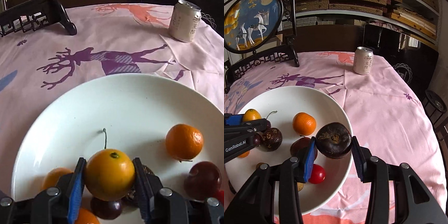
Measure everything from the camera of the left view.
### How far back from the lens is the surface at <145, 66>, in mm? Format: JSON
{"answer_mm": 250}

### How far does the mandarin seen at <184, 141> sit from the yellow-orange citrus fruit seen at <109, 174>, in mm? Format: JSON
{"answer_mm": 86}

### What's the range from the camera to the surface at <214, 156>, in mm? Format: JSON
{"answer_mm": 160}

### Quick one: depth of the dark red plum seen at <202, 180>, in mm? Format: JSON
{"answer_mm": 119}

